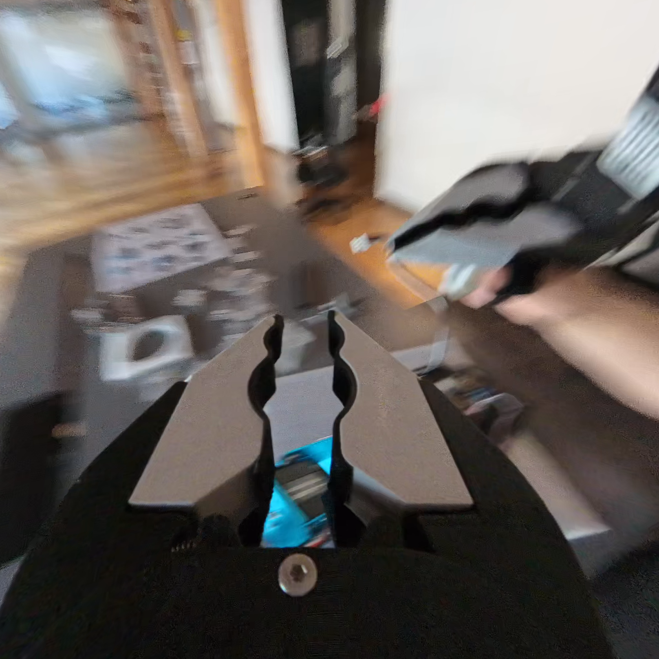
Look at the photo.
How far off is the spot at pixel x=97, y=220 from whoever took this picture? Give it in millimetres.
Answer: That's 3772 millimetres.
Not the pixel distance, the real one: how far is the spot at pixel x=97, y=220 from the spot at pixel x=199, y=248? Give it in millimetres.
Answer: My estimate is 3966 millimetres.
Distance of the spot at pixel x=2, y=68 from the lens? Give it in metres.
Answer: Roughly 4.851 metres from the viewpoint.
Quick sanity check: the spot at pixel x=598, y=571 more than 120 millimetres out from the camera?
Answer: Yes.
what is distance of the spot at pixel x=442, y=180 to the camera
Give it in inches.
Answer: It's roughly 119.8 inches from the lens.
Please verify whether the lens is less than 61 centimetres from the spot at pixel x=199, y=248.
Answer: No.
